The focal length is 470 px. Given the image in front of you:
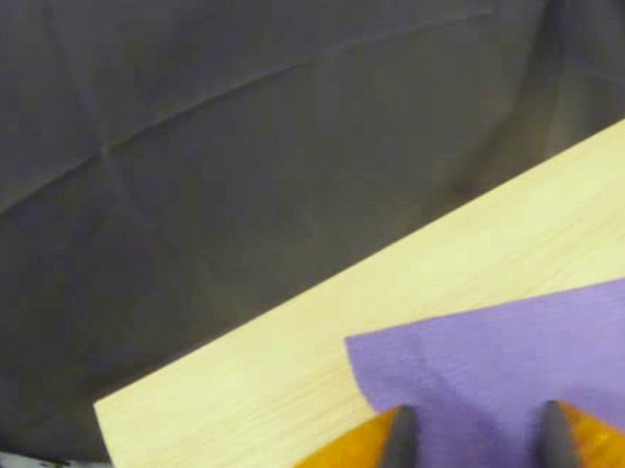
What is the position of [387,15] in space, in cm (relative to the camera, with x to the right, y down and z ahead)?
(9.6, -40.6, 67.2)

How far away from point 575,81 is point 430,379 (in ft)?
3.064

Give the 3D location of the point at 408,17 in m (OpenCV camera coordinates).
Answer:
(0.134, -0.411, 0.683)

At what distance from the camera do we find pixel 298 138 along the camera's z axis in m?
0.747

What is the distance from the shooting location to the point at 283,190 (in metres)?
0.788

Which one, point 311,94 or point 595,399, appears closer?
point 595,399

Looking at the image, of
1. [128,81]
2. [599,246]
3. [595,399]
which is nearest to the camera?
[595,399]

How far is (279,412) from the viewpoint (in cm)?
18.2

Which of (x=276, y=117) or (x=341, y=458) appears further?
(x=276, y=117)

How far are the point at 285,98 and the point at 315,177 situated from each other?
16.6 cm

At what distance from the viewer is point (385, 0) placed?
65.7 cm

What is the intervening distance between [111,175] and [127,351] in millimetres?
386

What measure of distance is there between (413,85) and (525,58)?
26.6 centimetres

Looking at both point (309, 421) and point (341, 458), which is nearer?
point (341, 458)

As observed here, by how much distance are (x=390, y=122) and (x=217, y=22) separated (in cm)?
36.2

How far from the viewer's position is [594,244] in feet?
0.710

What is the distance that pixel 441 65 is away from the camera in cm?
75.0

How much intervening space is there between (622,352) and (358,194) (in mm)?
707

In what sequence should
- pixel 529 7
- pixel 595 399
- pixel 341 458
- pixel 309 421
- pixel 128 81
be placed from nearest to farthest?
pixel 341 458 < pixel 595 399 < pixel 309 421 < pixel 128 81 < pixel 529 7

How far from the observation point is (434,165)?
85.7 cm

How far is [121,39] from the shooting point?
57.8 cm

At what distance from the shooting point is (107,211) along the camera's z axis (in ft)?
2.310

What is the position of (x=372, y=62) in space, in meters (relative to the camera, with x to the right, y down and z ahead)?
(0.084, -0.322, 0.713)
